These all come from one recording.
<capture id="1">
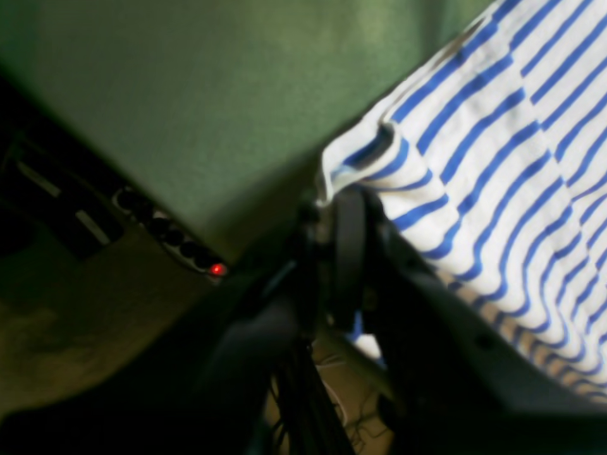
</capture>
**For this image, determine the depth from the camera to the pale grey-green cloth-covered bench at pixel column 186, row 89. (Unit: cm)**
15.3 cm

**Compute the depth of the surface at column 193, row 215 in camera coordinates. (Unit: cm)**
16.4 cm

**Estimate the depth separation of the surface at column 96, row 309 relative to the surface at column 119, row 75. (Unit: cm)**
73.9 cm

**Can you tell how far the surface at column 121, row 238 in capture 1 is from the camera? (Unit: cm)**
86.3 cm

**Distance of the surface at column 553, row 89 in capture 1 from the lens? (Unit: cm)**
18.7 cm

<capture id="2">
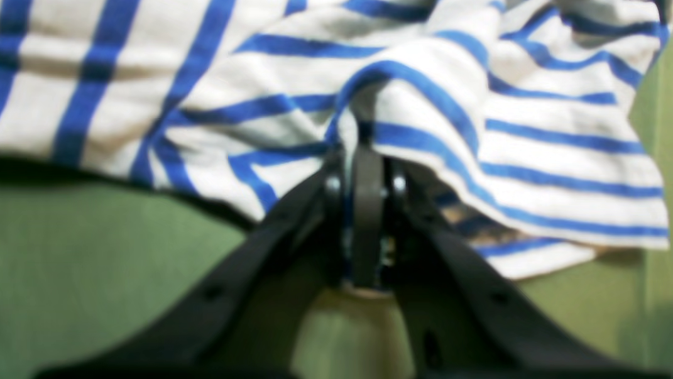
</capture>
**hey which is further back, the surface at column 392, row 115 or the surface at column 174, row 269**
the surface at column 174, row 269

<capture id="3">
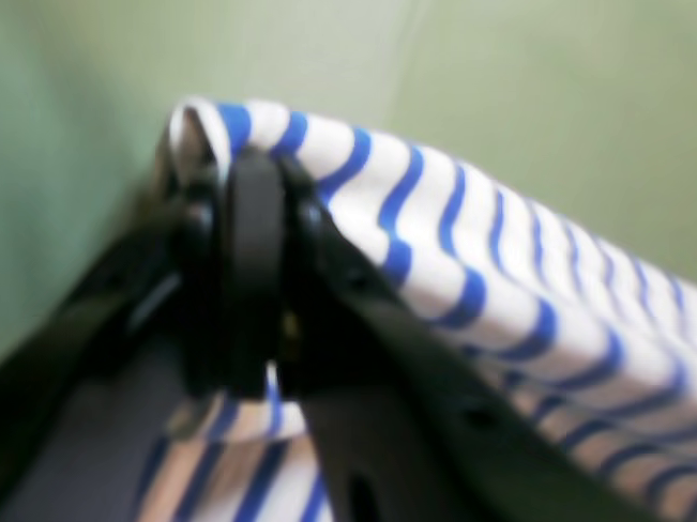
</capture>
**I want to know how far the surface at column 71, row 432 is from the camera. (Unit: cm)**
6.0 cm

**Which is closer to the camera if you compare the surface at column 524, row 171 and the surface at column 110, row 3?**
the surface at column 110, row 3

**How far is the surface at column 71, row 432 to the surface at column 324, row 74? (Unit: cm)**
18.5 cm

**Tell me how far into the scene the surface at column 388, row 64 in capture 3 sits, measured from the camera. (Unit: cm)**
23.2 cm

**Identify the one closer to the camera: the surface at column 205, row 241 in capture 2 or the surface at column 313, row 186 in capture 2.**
the surface at column 313, row 186 in capture 2

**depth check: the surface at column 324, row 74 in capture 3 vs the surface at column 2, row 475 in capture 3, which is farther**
the surface at column 324, row 74 in capture 3

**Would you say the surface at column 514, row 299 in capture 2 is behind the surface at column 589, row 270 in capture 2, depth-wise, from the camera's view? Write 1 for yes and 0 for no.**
0

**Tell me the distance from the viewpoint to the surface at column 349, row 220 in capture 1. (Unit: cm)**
9.9 cm

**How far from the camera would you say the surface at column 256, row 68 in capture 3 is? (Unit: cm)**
21.0 cm

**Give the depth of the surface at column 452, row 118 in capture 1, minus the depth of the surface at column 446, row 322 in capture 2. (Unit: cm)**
9.8 cm

